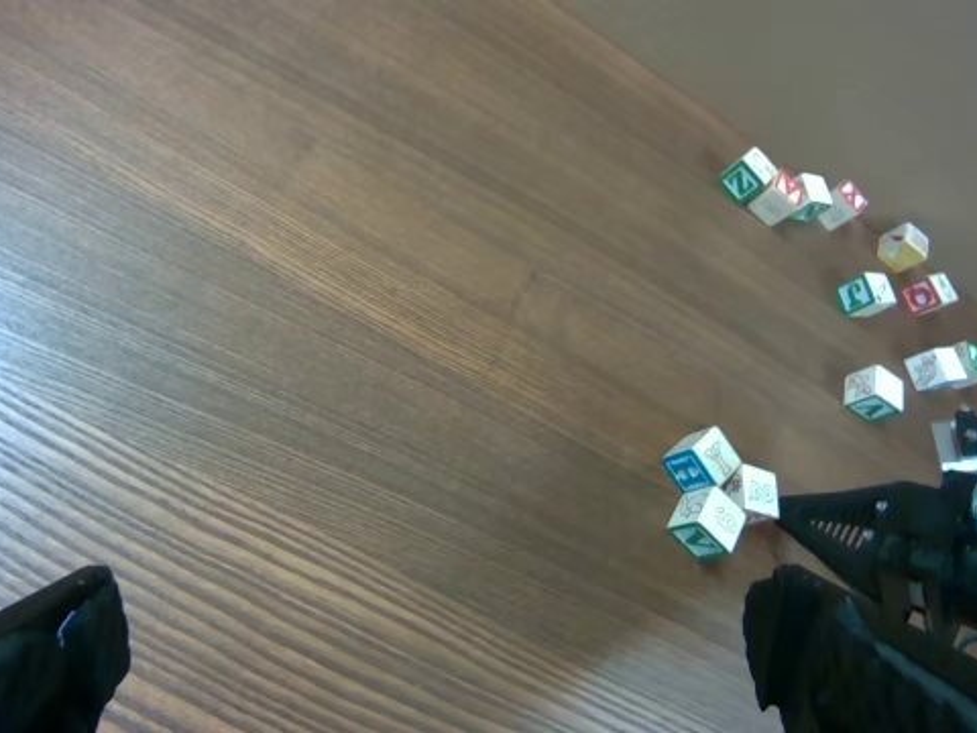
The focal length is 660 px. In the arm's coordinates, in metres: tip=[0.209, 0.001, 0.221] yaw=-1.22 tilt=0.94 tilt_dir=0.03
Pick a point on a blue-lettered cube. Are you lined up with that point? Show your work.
Blue-lettered cube: pixel (701, 461)
Where the gripper would land if it went straight down: (235, 637)
Offset right in the image ≈ 0.259 m
Offset up in the image ≈ 0.105 m
Image right, in the arm's axes = (cos(yaw), sin(yaw)) = (cos(-1.22), sin(-1.22)) = (0.344, -0.939)
Image up, in the arm's axes = (-sin(yaw), cos(yaw)) = (0.939, 0.344)
Move = offset right × image right + offset up × image up = 0.259 × (0.344, -0.939) + 0.105 × (0.939, 0.344) = (0.188, -0.207) m
New position = tip + move = (0.209, 0.001) + (0.188, -0.207) = (0.397, -0.206) m
Length of the move = √(0.188² + (-0.207)²) = 0.280 m
Lined up (within 0.02 m)? 0.280 ≥ 0.02, so no
